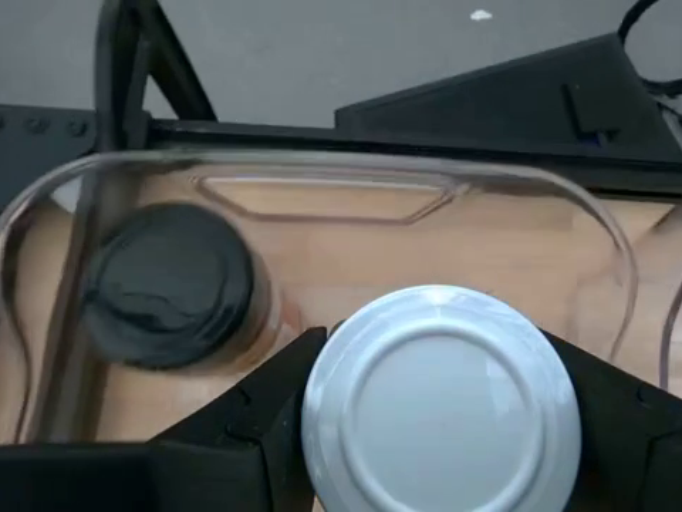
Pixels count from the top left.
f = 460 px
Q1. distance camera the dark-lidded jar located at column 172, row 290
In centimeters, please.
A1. 11.2cm.

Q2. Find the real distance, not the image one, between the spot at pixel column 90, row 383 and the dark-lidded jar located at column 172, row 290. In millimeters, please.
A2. 129mm.

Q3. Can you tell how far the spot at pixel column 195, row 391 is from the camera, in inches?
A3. 8.3in.

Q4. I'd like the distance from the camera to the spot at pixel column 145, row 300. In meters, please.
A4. 0.112m.

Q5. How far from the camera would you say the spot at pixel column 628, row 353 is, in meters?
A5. 0.204m.

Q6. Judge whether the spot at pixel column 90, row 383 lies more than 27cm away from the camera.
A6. No.

